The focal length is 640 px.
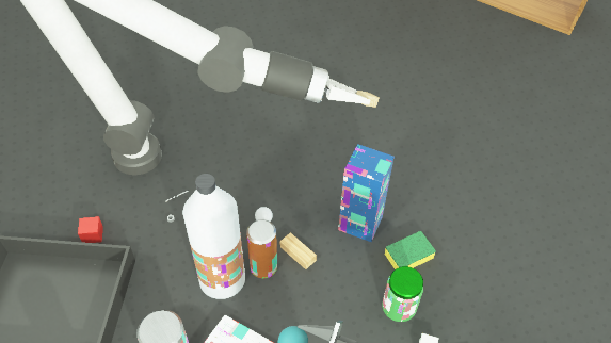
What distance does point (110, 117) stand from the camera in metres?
1.30

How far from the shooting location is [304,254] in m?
1.27

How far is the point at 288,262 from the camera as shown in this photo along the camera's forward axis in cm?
128.3

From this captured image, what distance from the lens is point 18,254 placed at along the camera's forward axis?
1.29 meters

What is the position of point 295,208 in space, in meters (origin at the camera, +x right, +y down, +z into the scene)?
(-0.019, 0.078, 1.365)

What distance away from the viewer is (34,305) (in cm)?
122.0

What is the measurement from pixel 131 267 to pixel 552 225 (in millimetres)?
870

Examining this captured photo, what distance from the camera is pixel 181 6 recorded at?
177.1 centimetres

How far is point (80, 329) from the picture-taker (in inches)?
46.86

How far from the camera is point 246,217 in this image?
1348 mm

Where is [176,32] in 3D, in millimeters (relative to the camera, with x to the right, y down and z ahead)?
(-213, -231, 1086)

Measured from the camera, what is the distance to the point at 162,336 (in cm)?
107.0

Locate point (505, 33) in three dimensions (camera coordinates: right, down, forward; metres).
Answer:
(0.553, -0.381, 1.737)
